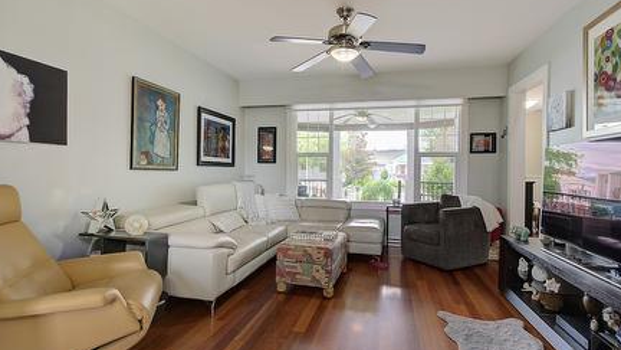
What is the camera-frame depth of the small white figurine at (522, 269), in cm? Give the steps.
Edges: (523, 258), (521, 279)
True size parallel to the image plane ≈ 18.1 cm
Apparent size = √((523 − 521)² + (279 − 258)²) = 21 px
Focal length ≈ 310 px
Depth = focal length × true size / apparent size = 310 × 18.1 / 21 = 267.2 cm
